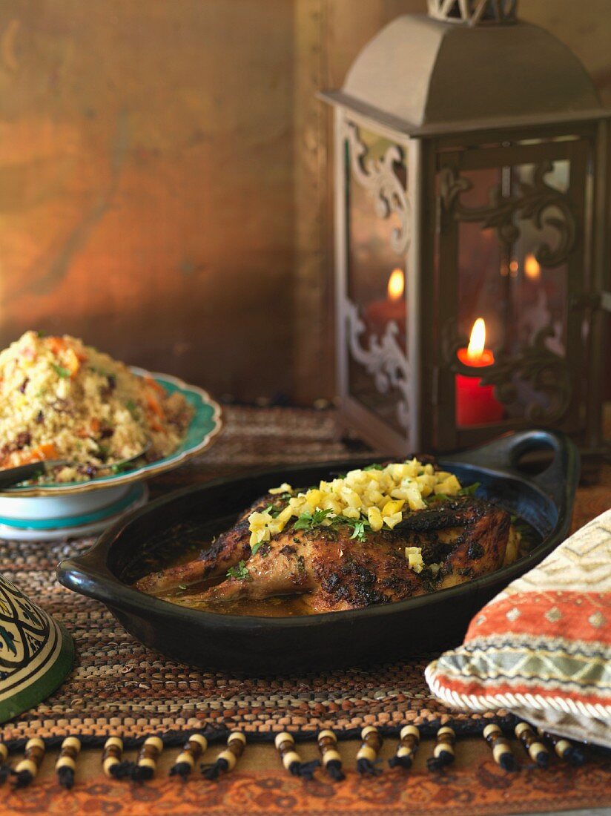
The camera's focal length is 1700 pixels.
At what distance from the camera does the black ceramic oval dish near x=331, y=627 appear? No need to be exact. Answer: It's about 124 centimetres away.
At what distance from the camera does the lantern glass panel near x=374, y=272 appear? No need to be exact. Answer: It's about 170 centimetres away.
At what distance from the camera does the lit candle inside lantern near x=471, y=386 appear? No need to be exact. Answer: It's about 165 centimetres away.
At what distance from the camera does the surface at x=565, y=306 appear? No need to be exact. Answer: It's about 162 centimetres away.
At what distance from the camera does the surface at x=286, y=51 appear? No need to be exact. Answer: It's about 196 centimetres away.
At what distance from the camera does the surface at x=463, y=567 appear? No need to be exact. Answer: It's about 130 centimetres away.
